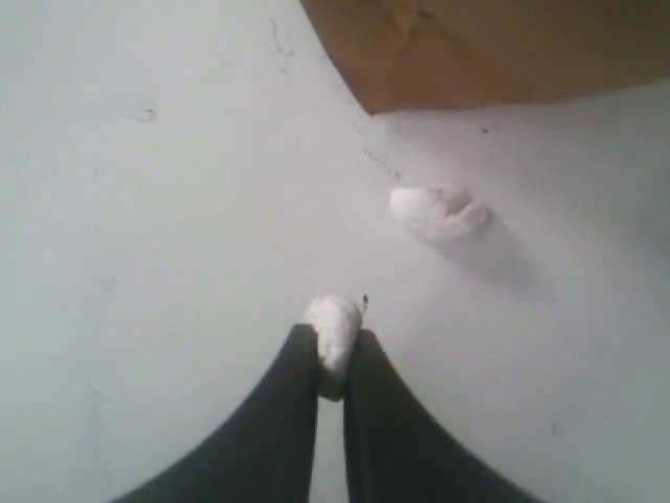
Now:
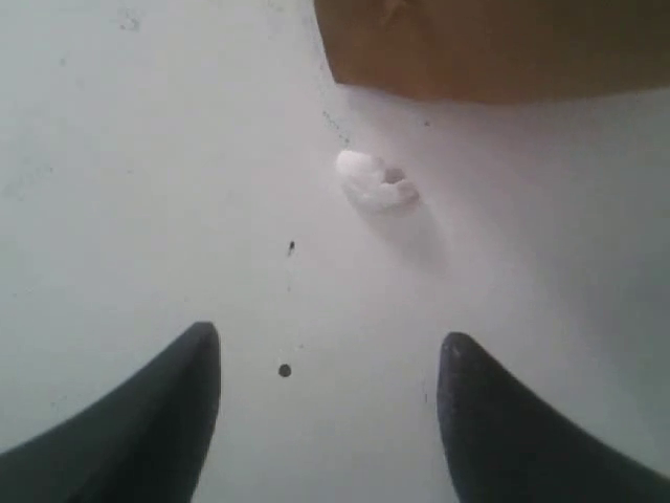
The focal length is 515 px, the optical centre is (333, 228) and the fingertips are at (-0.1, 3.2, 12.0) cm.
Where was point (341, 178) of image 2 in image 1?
[399, 219]
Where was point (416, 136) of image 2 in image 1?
[475, 149]
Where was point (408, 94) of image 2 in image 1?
[453, 108]
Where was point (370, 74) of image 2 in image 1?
[402, 100]
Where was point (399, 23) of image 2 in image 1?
[421, 40]
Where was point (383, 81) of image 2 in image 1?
[419, 102]
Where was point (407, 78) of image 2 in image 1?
[445, 94]
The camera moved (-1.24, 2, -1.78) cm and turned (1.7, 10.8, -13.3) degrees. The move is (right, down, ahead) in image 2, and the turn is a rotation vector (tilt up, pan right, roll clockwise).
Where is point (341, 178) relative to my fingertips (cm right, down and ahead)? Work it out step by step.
In image 1: (399, 219)
Lens distortion: small
Corrected for the turn = (399, 219) rotated by (-1.7, -10.8, 13.3) degrees = (301, 238)
Shift in y = 238 − 178 = 60 px
Pixels from centre = 238 − 228 = 10 px
Depth = (focal length × move down − pixels from centre × move ahead) / shift = (515 × 2 − 10 × (-1.78)) / 60 = (1030 − (-17.8)) / 60 = 1047.8 / 60 = 17.5 cm
Right of the camera = (x − centre x) × depth / focal length = (341 − 333) × 17.5 / 515 = 0.3 cm
Down from the camera = (y − centre y) × depth / focal length = (178 − 228) × 17.5 / 515 = -1.7 cm
From the fingertips = (right, down, depth) − fingertips = (0.3, -1.7, 17.5) − (-0.1, 3.2, 12.0) = (0.4, -4.9, 5.5) cm
Between the fingers? no
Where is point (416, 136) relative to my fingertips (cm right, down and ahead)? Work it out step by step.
In image 1: (475, 149)
Lens distortion: small
Corrected for the turn = (475, 149) rotated by (-1.7, -10.8, 13.3) degrees = (387, 189)
Shift in y = 189 − 136 = 53 px
Pixels from centre = 189 − 228 = -39 px
Depth = (focal length × move down − pixels from centre × move ahead) / shift = (515 × 2 − (-39) × (-1.78)) / 53 = (1030 − 69.42) / 53 = 960.58 / 53 = 18.1 cm
Right of the camera = (x − centre x) × depth / focal length = (416 − 333) × 18.1 / 515 = 2.9 cm
Down from the camera = (y − centre y) × depth / focal length = (136 − 228) × 18.1 / 515 = -3.2 cm
From the fingertips = (right, down, depth) − fingertips = (2.9, -3.2, 18.1) − (-0.1, 3.2, 12.0) = (3.0, -6.4, 6.1) cm
Between the fingers? no
